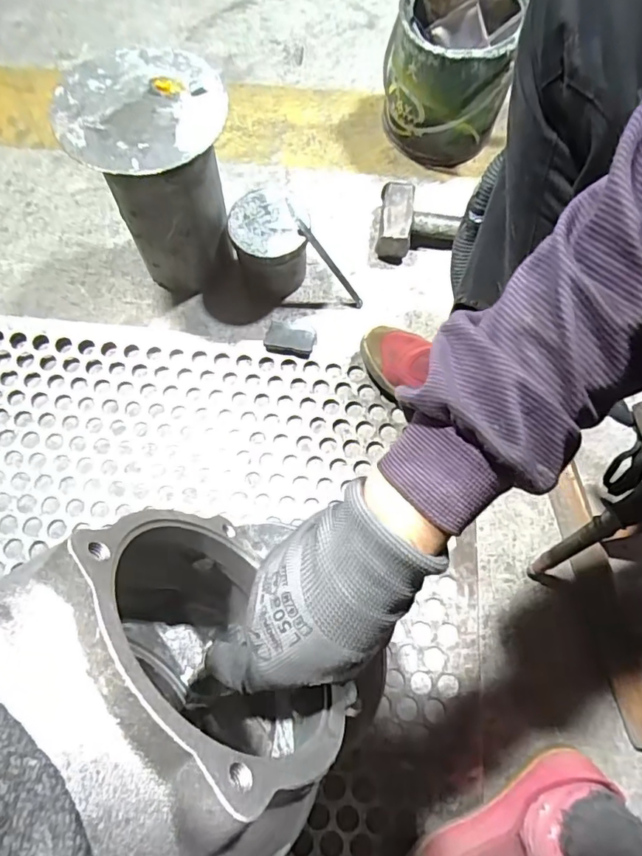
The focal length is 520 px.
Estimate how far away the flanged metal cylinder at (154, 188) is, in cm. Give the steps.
Endpoints: (72, 67), (214, 273)
True span ≈ 27.0 cm
Span in the image = √((214 - 72)² + (273 - 67)²) = 250 px
Depth = focal length · true span / span in the image = 520 · 27.0 / 250 = 56.2 cm
